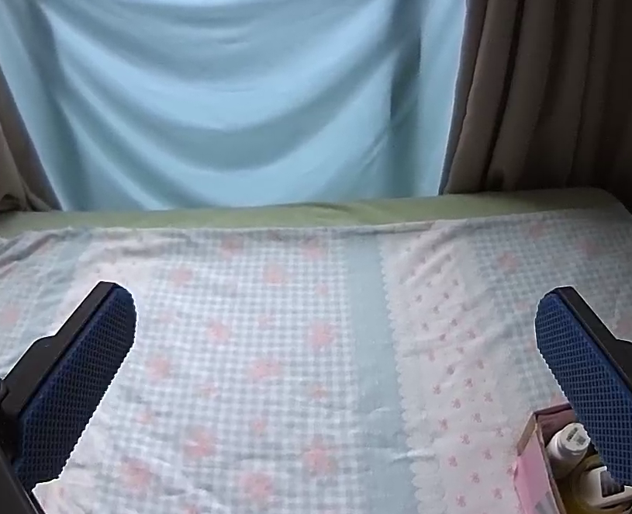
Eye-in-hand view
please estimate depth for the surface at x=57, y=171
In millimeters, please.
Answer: 1223
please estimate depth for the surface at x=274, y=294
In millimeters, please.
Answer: 843
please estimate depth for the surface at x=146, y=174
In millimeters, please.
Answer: 1228
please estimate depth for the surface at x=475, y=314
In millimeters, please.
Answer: 772
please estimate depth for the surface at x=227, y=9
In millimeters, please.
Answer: 961
